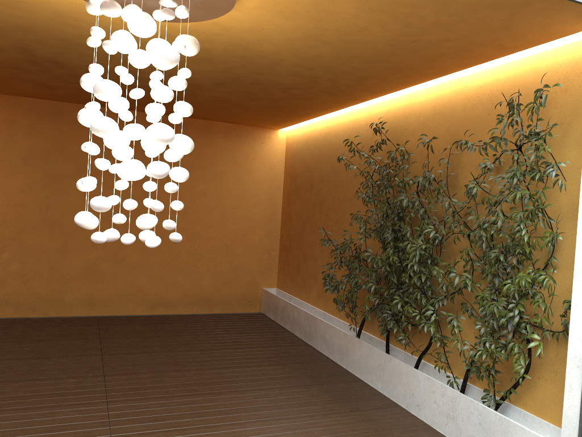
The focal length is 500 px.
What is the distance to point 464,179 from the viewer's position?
435 cm

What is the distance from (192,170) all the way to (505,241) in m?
5.05

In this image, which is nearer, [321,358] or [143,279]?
[321,358]

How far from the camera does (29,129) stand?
686 cm

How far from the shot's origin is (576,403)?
3.00m

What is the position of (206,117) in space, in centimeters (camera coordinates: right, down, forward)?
(-126, -150, 751)

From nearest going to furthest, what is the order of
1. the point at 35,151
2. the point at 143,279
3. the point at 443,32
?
the point at 443,32, the point at 35,151, the point at 143,279

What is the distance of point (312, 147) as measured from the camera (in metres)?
7.29

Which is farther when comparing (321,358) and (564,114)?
(321,358)

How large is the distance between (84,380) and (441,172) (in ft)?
12.6

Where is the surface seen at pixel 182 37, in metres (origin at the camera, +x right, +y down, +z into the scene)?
(-0.64, -1.06, 2.96)

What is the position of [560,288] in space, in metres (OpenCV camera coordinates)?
(1.83, 0.47, 3.43)

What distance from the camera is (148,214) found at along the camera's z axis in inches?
116

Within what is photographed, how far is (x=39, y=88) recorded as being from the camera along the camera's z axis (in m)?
6.17

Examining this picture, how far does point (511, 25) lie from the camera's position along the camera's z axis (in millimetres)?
3217

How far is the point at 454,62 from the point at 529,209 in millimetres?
1309

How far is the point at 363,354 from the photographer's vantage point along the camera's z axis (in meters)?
5.24

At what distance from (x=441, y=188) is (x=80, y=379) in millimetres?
3709

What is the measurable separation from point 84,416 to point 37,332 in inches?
107

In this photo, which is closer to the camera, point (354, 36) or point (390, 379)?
point (354, 36)

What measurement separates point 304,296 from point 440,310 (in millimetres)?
2986

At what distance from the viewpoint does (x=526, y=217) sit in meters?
3.52

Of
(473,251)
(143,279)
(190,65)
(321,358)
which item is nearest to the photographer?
(473,251)
